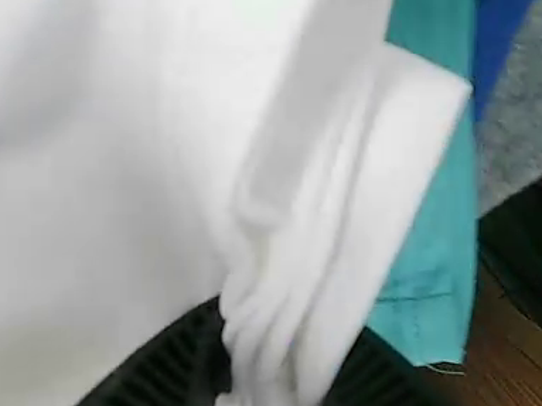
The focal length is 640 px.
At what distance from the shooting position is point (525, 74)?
0.802 ft

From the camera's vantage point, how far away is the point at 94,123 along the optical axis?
0.155 metres

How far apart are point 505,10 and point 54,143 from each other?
153 mm

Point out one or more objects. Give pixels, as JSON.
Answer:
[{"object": "teal shirt", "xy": [436, 178]}]

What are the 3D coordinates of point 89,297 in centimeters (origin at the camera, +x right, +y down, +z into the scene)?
(-4.5, 2.4, 16.3)

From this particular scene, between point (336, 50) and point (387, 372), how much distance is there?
5.5 cm

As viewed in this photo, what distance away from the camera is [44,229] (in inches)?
6.29

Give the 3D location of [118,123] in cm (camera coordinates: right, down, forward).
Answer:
(-3.5, -1.8, 15.2)

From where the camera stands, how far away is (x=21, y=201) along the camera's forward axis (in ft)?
0.522

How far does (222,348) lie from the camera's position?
0.120 m

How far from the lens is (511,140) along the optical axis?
24.8cm

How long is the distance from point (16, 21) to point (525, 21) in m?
0.182

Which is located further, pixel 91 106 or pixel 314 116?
pixel 91 106

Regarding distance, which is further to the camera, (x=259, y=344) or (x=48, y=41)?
(x=48, y=41)

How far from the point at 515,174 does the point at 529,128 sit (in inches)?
0.74

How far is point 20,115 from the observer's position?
155 mm

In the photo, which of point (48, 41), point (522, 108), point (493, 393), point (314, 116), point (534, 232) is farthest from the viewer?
point (534, 232)

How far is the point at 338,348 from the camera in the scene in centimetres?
11.3
